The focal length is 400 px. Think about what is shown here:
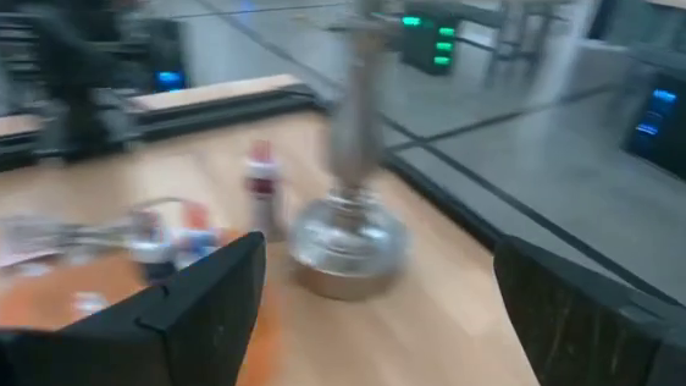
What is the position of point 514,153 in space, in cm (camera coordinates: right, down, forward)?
(108.3, -25.1, 248.1)

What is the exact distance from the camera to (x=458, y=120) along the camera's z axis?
2.85 meters

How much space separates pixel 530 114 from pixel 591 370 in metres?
3.30

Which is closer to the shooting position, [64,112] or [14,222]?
[14,222]

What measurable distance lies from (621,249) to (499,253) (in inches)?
83.09

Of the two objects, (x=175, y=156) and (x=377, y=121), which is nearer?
(x=377, y=121)

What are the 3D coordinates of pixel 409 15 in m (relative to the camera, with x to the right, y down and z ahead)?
(0.596, -1.592, 3.529)

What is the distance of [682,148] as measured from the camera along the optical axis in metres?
2.29

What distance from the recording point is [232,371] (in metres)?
0.09

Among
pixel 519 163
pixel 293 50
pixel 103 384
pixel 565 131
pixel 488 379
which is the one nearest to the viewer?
pixel 103 384

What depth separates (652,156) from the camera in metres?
2.46

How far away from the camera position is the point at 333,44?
4180 mm

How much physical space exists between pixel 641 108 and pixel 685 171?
18.23 inches

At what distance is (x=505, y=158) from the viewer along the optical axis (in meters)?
2.43

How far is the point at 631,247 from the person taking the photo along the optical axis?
180.2 cm

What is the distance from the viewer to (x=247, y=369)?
12.72 inches

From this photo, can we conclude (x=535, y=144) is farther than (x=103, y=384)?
Yes

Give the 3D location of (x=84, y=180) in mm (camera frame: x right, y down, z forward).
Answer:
(-343, -17, 525)

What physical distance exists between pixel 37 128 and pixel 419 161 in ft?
6.54

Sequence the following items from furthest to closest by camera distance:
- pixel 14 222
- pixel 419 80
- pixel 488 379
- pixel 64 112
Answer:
pixel 419 80
pixel 64 112
pixel 14 222
pixel 488 379

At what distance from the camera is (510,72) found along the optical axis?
12.306ft

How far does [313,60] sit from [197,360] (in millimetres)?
3873

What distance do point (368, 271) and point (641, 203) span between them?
234.2cm
